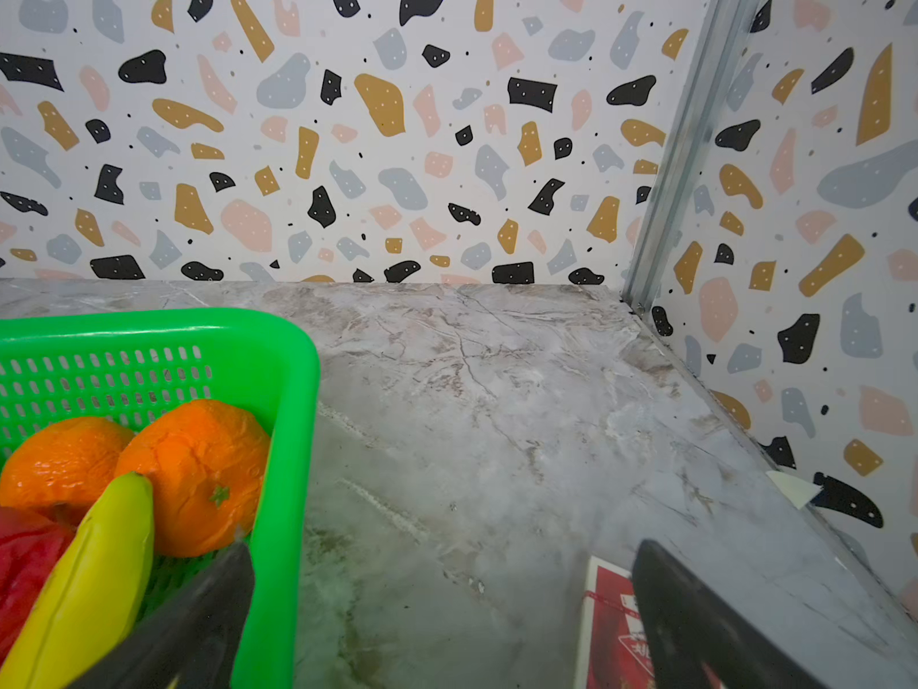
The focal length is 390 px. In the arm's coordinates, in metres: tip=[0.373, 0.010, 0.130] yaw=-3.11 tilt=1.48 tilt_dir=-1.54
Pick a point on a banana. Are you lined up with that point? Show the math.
Banana: at (80, 620)
Where the gripper would land if it went straight down: below the picture
Error right in the picture: about -0.127 m
Error up in the picture: about 0.015 m
Picture right, in the arm's axes = (cos(yaw), sin(yaw)) = (cos(-3.11), sin(-3.11)) = (-1.000, -0.032)
Picture up, in the arm's axes = (-sin(yaw), cos(yaw)) = (0.032, -1.000)
Move = error right * picture right + error up * picture up = -0.127 * (-1.000, -0.032) + 0.015 * (0.032, -1.000) = (0.127, -0.011) m
Target = tip + move = (0.373, 0.010) + (0.127, -0.011) = (0.500, -0.001) m
Distance to move = sqrt(0.127^2 + (-0.011)^2) = 0.127 m
Lined up (within 0.02 m)? 0.127 >= 0.02, so no
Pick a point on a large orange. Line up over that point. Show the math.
Large orange: at (202, 451)
Where the gripper would land if it went straight down: below the picture
Error right in the picture: about -0.109 m
Error up in the picture: about 0.074 m
Picture right, in the arm's axes = (cos(yaw), sin(yaw)) = (cos(-3.11), sin(-3.11)) = (-1.000, -0.032)
Picture up, in the arm's axes = (-sin(yaw), cos(yaw)) = (0.032, -1.000)
Move = error right * picture right + error up * picture up = -0.109 * (-1.000, -0.032) + 0.074 * (0.032, -1.000) = (0.111, -0.071) m
Target = tip + move = (0.373, 0.010) + (0.111, -0.071) = (0.484, -0.061) m
Distance to move = sqrt(0.111^2 + (-0.071)^2) = 0.132 m
Lined up before the move (within 0.02 m)? 0.132 >= 0.02, so no
